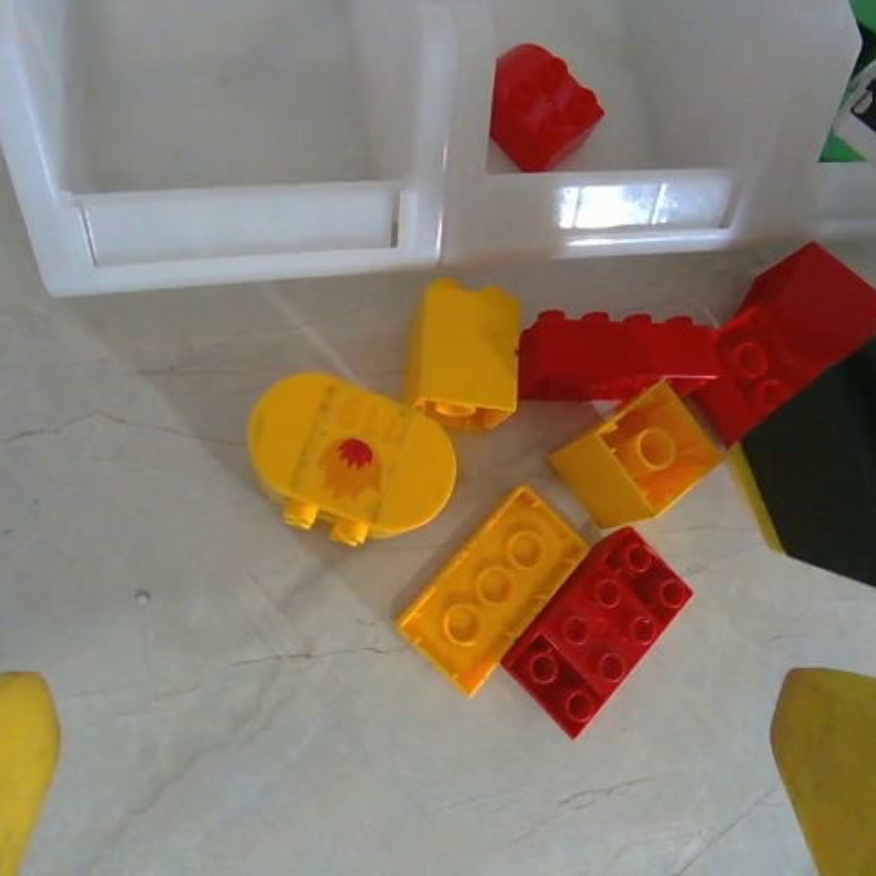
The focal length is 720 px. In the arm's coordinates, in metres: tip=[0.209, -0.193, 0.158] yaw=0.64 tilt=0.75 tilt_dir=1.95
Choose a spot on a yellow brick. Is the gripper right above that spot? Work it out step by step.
Yellow brick: at (488, 594)
Where the gripper would land: (305, 667)
Gap right in the picture ~ 0.057 m
Gap up in the picture ~ 0.023 m
Picture right, in the arm's axes = (cos(yaw), sin(yaw)) = (cos(0.64), sin(0.64)) = (0.802, 0.597)
Picture up, in the arm's axes = (-sin(yaw), cos(yaw)) = (-0.597, 0.802)
Move = gap right * picture right + gap up * picture up = 0.057 * (0.802, 0.597) + 0.023 * (-0.597, 0.802) = (0.032, 0.052) m
Target = tip + move = (0.209, -0.193) + (0.032, 0.052) = (0.241, -0.141) m
Distance to move = sqrt(0.032**2 + 0.052**2) = 0.061 m
Lined up (within 0.02 m)? 0.061 >= 0.02, so no
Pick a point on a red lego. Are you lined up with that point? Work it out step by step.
Red lego: at (610, 612)
Where the gripper would land: (305, 667)
Gap right in the picture ~ 0.095 m
Gap up in the picture ~ 0.017 m
Picture right, in the arm's axes = (cos(yaw), sin(yaw)) = (cos(0.64), sin(0.64)) = (0.802, 0.597)
Picture up, in the arm's axes = (-sin(yaw), cos(yaw)) = (-0.597, 0.802)
Move = gap right * picture right + gap up * picture up = 0.095 * (0.802, 0.597) + 0.017 * (-0.597, 0.802) = (0.066, 0.070) m
Target = tip + move = (0.209, -0.193) + (0.066, 0.070) = (0.275, -0.123) m
Distance to move = sqrt(0.066**2 + 0.070**2) = 0.096 m
Lined up (within 0.02 m)? 0.096 >= 0.02, so no
